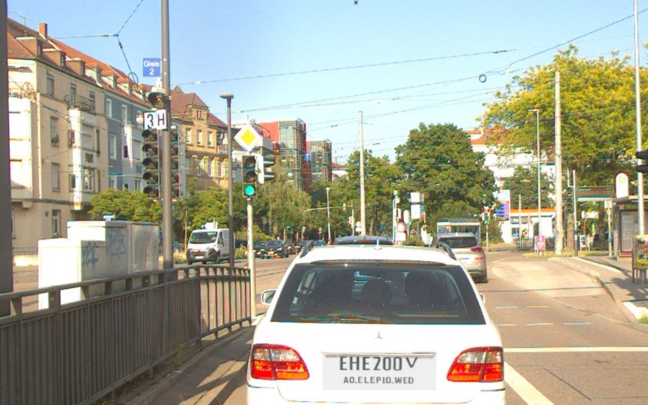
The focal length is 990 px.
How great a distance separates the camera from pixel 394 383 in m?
6.09

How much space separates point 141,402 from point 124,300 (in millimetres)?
841

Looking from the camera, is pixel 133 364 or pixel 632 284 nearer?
pixel 133 364

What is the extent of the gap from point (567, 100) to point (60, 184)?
128ft

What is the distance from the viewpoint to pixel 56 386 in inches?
256

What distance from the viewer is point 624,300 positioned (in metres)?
21.9

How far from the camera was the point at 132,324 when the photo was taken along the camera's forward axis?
867 centimetres

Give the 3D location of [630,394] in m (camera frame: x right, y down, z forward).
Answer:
(3.05, 1.82, 9.68)

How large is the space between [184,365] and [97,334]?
3028mm

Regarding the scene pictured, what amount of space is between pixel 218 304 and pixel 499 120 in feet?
191

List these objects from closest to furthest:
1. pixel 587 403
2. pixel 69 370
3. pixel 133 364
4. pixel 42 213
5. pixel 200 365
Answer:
pixel 69 370 → pixel 133 364 → pixel 587 403 → pixel 200 365 → pixel 42 213

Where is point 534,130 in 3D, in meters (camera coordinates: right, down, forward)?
(13.97, -4.55, 65.29)

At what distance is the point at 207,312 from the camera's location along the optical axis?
41.9ft

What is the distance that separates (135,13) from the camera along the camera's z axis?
1126cm

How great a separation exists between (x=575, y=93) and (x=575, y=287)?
40.3 metres

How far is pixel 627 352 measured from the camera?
1302 cm

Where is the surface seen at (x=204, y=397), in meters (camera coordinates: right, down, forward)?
(-1.07, 1.67, 8.98)

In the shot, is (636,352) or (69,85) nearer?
(636,352)

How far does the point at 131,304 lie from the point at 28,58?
70.1 meters

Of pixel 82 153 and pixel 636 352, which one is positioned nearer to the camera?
pixel 636 352

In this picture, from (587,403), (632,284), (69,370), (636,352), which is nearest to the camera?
(69,370)

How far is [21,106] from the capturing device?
7328cm

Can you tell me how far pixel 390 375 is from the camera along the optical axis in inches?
234
